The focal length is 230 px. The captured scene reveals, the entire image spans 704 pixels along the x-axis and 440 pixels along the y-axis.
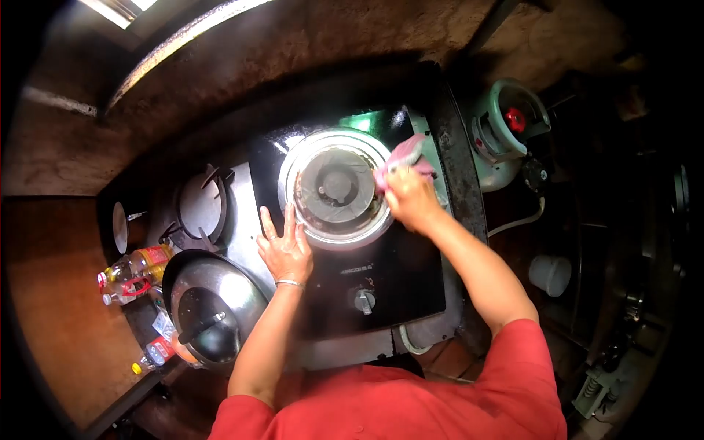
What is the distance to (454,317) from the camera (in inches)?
20.18

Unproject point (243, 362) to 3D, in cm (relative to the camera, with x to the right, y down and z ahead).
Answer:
(-15.5, 22.1, 27.3)

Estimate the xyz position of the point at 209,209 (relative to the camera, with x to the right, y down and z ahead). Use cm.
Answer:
(-35.1, -2.8, 52.2)

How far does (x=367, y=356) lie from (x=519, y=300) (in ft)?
1.399

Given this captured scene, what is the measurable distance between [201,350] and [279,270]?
357 mm

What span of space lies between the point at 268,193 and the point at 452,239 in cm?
34.3

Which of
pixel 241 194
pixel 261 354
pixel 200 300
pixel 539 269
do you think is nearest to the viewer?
pixel 261 354

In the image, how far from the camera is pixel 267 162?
1.385 feet

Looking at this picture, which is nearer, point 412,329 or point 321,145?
point 321,145

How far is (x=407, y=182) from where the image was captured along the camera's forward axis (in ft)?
1.110

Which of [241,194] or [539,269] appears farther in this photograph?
[539,269]

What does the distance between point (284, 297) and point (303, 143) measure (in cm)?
28.8

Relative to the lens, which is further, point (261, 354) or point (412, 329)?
point (412, 329)

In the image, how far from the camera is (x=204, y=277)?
0.419m

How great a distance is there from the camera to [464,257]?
0.300 m

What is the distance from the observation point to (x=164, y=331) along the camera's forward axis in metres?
0.481

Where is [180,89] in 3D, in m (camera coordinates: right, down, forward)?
(-0.271, -0.217, 0.254)

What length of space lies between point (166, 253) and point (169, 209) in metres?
0.132

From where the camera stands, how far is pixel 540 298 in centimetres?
107.6

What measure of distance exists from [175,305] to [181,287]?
0.061 metres

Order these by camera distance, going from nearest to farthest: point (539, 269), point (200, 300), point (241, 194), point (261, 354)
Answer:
point (261, 354), point (200, 300), point (241, 194), point (539, 269)

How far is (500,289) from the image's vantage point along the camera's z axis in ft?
0.845

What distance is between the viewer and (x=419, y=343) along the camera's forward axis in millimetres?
522
